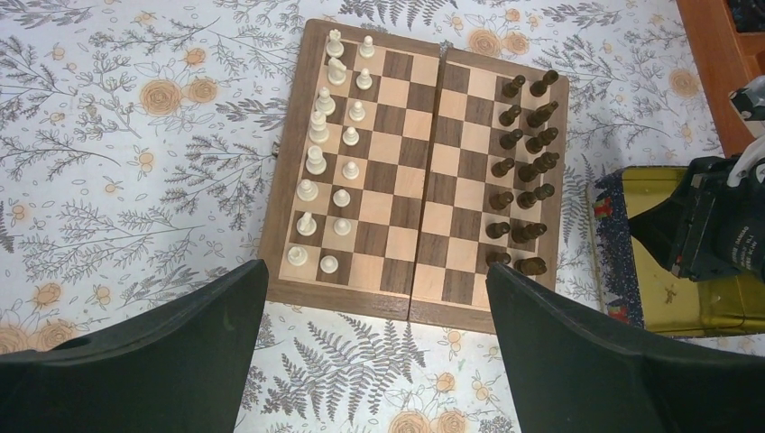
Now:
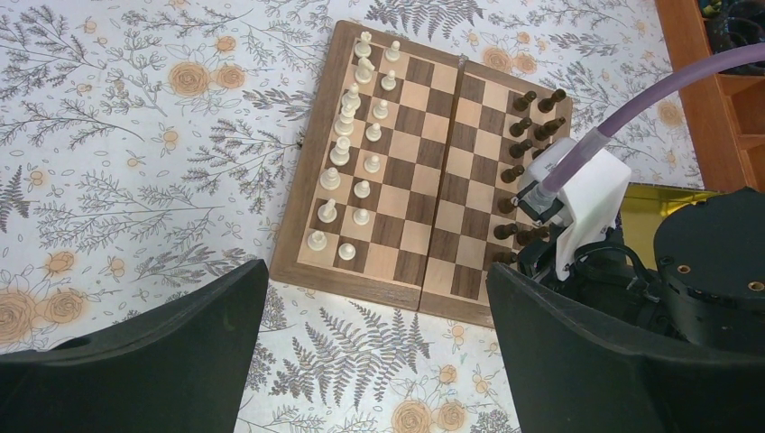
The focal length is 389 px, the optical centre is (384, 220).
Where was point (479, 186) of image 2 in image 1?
[468, 183]
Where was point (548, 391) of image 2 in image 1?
on the gripper
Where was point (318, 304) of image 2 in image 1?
[306, 318]
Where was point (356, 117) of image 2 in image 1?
[332, 122]
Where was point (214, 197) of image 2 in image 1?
[193, 216]
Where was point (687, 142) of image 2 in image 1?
[705, 112]
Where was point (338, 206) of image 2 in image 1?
[318, 217]
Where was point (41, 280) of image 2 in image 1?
[30, 314]
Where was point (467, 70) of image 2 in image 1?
[449, 59]
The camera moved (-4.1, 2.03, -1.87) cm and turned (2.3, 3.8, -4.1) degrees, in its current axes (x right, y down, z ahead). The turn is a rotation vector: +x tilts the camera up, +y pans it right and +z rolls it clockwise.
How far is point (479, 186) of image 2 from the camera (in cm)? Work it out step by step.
Match in image 1: (468, 183)
Lens distortion: small
Corrected for the turn = (468, 183) rotated by (-2.3, -3.8, 4.1) degrees = (443, 204)
Parallax in x = 443 − 479 = -36 px
Pixels from centre = 443 − 384 = 59 px
Depth = (focal length × move right − pixels from centre × move ahead) ÷ parallax = (389 × (-4.1) − 59 × (-1.87)) ÷ (-36) = (-1594.9 − (-110.33)) ÷ (-36) = -1484.57 ÷ (-36) = 41.2 cm
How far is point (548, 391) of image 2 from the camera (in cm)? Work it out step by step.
Match in image 1: it moves with the camera, so can't triangulate
Depth by eye ≈ 9.6 cm
